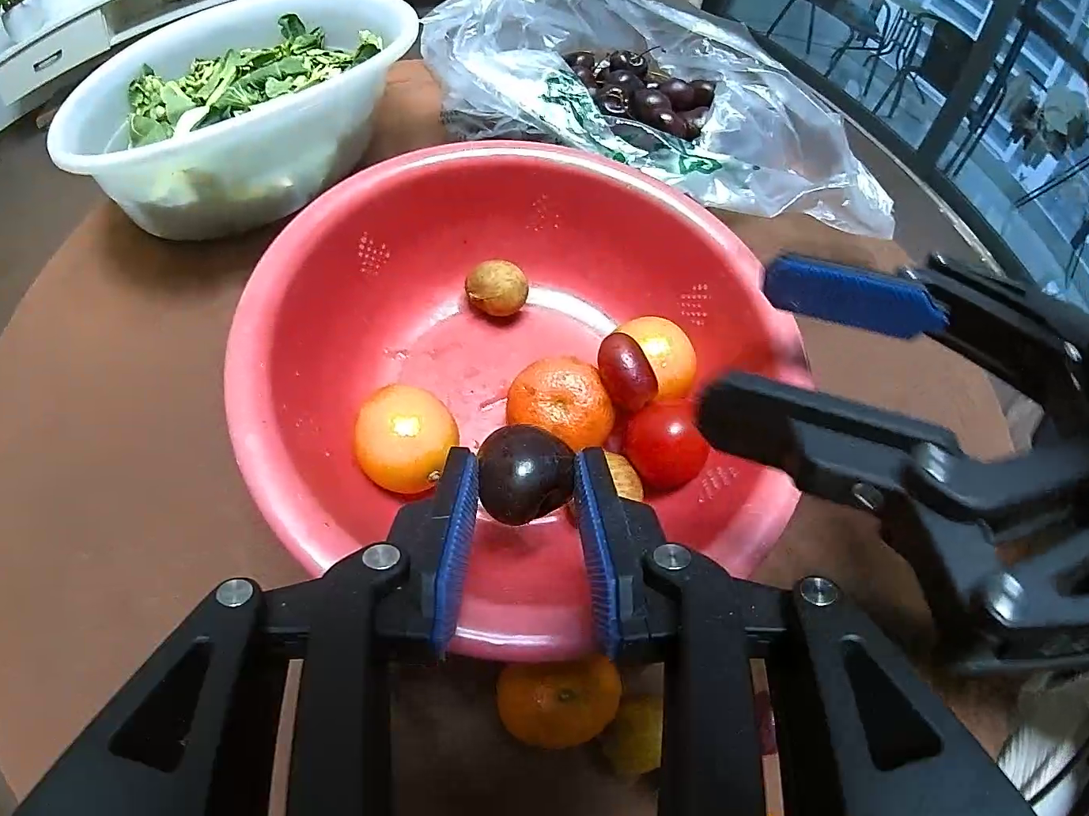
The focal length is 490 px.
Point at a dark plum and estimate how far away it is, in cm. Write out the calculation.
Position in the image: (523, 475)
Endpoints: (526, 424), (526, 524)
Size in pixels = 524 − 424 = 100 px
Physical size ≈ 2.8 cm
Depth = focal length × physical size / size in pixels = 490 × 2.8 / 100 = 13.7 cm
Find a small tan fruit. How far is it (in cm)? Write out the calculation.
Position in the image: (497, 285)
Endpoints: (465, 281), (528, 298)
Size in pixels = √((528 − 465)² + (298 − 281)²) = 65 px
Physical size ≈ 2.9 cm
Depth = focal length × physical size / size in pixels = 490 × 2.9 / 65 = 21.9 cm
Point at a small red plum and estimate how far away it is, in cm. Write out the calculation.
Position in the image: (625, 372)
Endpoints: (607, 336), (643, 408)
Size in pixels = √((643 − 607)² + (408 − 336)²) = 80 px
Physical size ≈ 2.9 cm
Depth = focal length × physical size / size in pixels = 490 × 2.9 / 80 = 17.8 cm
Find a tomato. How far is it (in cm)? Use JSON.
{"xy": [666, 443], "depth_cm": 16.0}
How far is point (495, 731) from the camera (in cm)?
12.9
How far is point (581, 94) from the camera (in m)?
0.244
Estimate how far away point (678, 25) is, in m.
0.281
